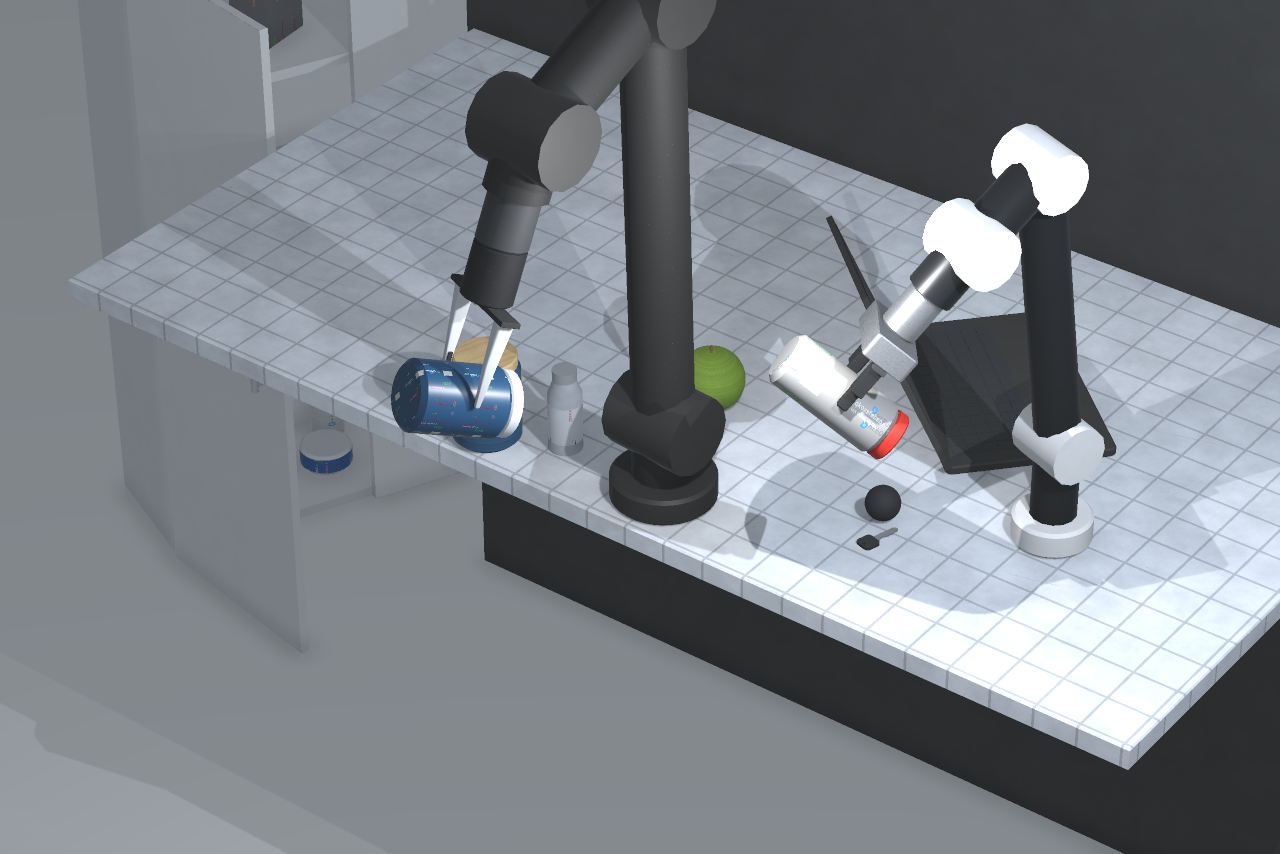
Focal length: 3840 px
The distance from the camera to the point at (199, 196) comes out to 5.50 m.
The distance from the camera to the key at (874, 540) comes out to 4.44 m.
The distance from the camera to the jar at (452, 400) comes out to 4.10 m.
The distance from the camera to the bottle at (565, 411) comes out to 4.55 m.
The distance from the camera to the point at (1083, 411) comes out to 4.64 m.
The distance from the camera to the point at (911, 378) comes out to 4.67 m.
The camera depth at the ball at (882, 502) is 4.45 m.
